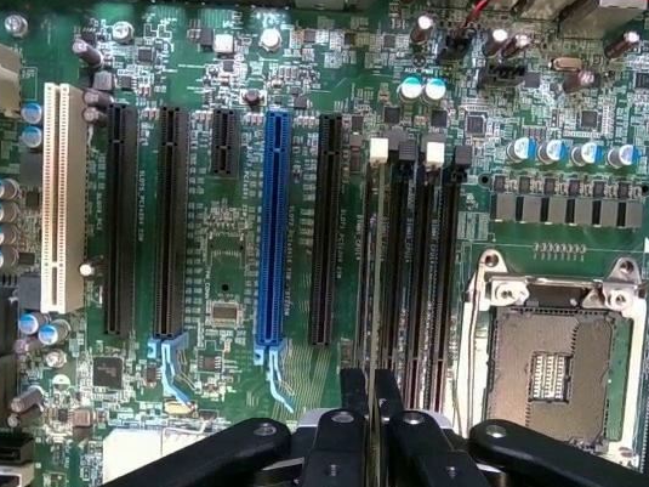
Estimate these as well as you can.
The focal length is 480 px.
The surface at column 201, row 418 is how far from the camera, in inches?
7.8
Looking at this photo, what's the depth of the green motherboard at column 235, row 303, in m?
0.195
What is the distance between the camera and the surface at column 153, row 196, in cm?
19.3
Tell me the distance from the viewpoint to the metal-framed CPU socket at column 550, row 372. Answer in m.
0.194
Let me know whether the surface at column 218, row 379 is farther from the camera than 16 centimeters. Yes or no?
yes
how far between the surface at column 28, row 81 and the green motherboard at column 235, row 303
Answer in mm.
120
